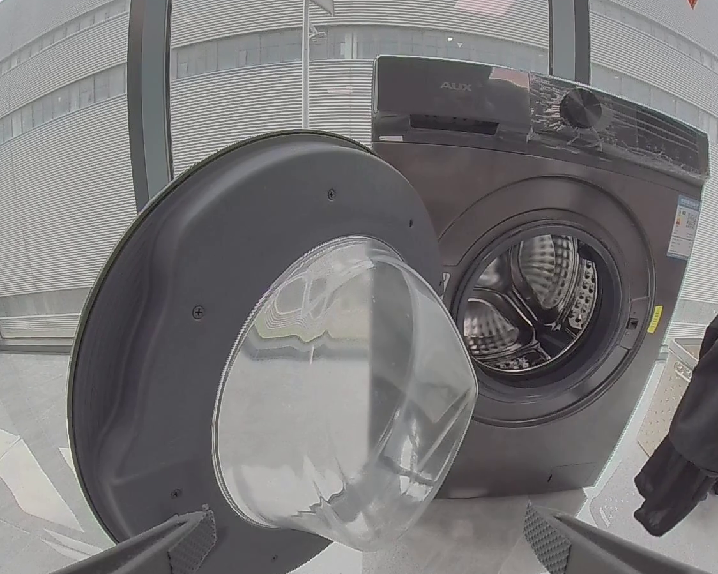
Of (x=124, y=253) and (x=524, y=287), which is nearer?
(x=124, y=253)

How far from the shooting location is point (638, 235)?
0.464 metres

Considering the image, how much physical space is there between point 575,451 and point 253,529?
70.2cm

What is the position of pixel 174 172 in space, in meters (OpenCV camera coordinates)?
(-0.720, -0.473, 1.209)

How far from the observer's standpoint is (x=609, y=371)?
54.0 centimetres

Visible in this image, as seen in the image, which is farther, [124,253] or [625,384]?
[625,384]

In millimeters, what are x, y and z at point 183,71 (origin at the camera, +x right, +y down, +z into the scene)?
(-664, -853, 1103)

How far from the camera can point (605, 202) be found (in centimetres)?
45.5

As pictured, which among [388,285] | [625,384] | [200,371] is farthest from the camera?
[625,384]

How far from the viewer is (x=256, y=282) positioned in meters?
0.209

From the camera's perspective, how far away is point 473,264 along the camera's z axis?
1.631 ft

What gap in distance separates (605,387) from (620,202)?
0.358m

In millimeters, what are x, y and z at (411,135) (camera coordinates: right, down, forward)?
(71, -211, 447)

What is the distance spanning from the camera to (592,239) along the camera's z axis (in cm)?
47.1

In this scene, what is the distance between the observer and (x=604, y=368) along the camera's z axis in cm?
53.8

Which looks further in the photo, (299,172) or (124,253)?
(299,172)

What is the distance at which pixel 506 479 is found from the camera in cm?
62.4

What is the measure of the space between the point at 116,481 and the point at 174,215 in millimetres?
155

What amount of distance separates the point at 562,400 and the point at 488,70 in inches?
23.00

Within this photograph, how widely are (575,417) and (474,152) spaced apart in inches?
21.34

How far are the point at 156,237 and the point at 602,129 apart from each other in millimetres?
571

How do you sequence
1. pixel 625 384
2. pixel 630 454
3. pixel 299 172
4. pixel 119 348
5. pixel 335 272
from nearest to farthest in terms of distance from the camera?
pixel 119 348 → pixel 299 172 → pixel 335 272 → pixel 625 384 → pixel 630 454

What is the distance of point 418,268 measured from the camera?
389mm
